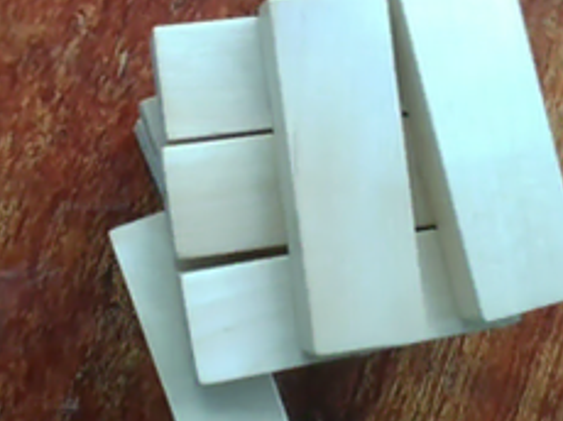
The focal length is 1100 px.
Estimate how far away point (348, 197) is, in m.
0.230
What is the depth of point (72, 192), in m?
0.323
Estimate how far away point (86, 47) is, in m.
0.323
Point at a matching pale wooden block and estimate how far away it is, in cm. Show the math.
Pixel: (463, 50)
Endpoints: (419, 154), (547, 122)
Span in pixels = sqrt((547 - 419)**2 + (154 - 122)**2) = 132 px
Real span ~ 2.8 cm
Depth = focal length * real span / span in pixels = 1100 * 2.8 / 132 = 23.3 cm
